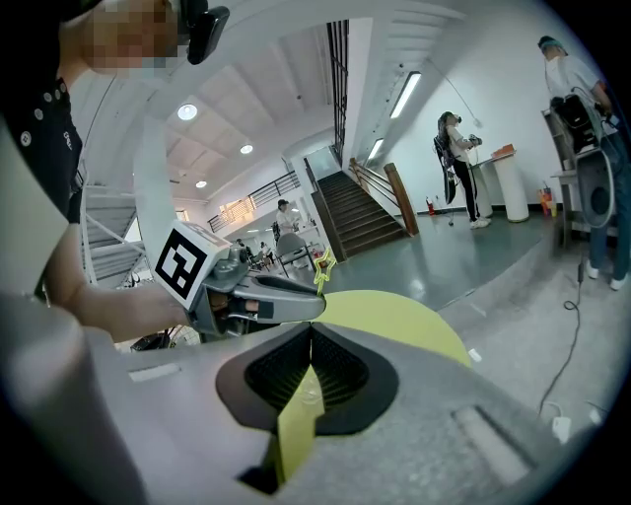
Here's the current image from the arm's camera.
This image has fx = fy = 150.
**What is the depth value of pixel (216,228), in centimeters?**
It's about 655.9 centimeters away.

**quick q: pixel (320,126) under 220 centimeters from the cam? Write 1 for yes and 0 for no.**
0

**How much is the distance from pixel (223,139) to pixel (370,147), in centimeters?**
Somewhere around 578.2 centimeters.

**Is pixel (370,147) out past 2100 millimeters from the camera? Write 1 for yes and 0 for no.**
1

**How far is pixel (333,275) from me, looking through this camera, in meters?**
Estimated at 2.077 meters.

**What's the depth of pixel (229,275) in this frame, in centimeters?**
I'd estimate 14.4 centimeters.

